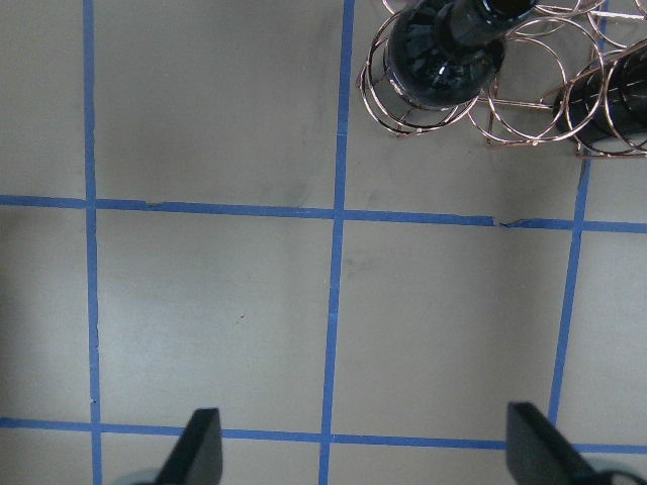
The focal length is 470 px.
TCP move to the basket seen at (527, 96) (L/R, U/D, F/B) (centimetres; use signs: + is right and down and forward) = [+17.9, -17.1, +30.0]
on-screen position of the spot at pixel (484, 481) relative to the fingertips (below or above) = below
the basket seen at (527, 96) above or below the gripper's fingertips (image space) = above
